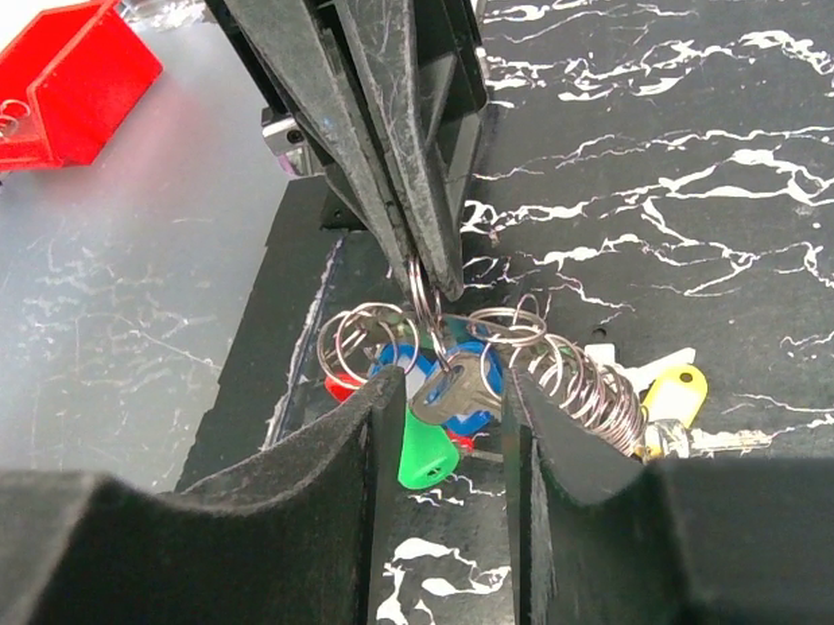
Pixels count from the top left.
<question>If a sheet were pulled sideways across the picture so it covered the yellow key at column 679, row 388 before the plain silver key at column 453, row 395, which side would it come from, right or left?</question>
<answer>Right</answer>
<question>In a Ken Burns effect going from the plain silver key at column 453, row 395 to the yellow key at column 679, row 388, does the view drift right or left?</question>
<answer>Right</answer>
